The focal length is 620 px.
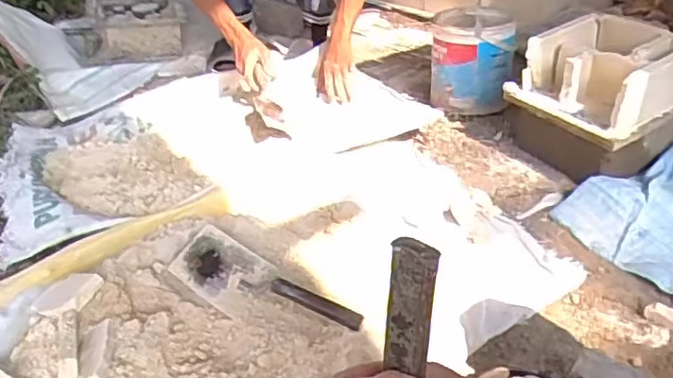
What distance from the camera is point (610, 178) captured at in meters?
1.034

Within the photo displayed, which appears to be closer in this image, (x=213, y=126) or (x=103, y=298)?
(x=103, y=298)

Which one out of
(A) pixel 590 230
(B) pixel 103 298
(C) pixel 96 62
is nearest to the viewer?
(B) pixel 103 298

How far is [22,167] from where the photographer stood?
1134mm

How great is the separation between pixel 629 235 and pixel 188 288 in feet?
2.221

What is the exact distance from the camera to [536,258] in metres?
0.940

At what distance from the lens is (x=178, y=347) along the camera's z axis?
0.813 meters

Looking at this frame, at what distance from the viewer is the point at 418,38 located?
1819mm

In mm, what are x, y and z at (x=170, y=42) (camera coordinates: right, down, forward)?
(-428, -380, 1604)

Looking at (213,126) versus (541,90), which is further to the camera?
(213,126)

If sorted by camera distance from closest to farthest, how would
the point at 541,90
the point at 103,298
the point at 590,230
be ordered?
the point at 103,298 → the point at 590,230 → the point at 541,90

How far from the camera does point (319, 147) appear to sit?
1.244 meters

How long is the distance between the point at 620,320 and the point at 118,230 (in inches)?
30.28

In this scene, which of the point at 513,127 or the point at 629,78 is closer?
the point at 629,78

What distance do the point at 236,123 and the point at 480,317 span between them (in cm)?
70.7

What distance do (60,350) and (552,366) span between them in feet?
1.996

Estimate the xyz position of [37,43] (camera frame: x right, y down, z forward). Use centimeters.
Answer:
(-74.0, -35.9, 153.6)

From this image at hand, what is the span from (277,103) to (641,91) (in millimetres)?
682

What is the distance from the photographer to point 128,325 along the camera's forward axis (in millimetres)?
806

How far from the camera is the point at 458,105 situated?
134.1 centimetres

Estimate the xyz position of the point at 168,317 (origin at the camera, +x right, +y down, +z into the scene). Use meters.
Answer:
(-0.223, 0.172, 0.826)

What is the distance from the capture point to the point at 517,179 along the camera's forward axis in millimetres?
1116

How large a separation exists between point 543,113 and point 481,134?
0.201 meters
